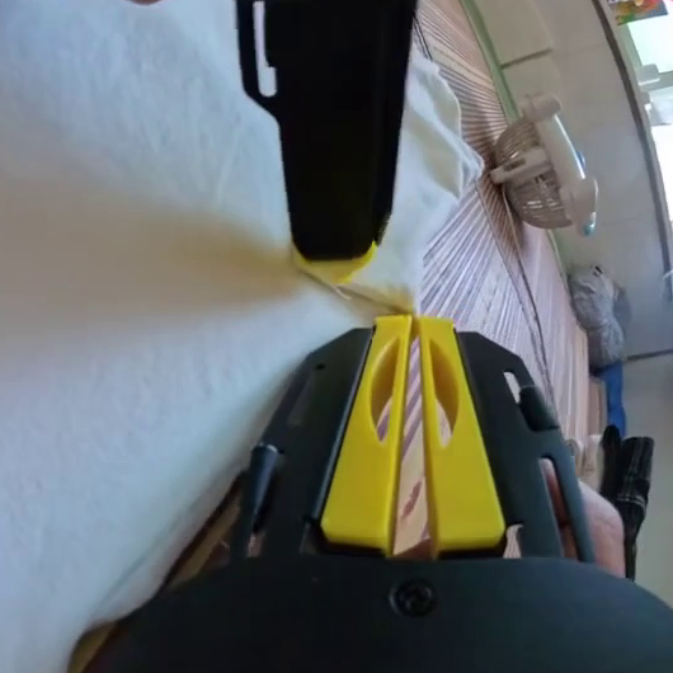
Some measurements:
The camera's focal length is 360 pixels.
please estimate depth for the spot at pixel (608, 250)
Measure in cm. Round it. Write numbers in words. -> One hundred twenty-five centimetres.
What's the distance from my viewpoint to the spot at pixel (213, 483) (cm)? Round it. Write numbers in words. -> Twelve centimetres.
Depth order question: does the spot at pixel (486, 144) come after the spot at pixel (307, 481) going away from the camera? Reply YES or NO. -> YES.
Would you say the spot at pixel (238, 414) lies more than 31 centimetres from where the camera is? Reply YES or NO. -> NO.
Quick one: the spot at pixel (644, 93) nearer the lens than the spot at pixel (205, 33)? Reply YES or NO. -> NO.
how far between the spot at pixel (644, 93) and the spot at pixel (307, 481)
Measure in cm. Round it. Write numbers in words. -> One hundred eighty-two centimetres.
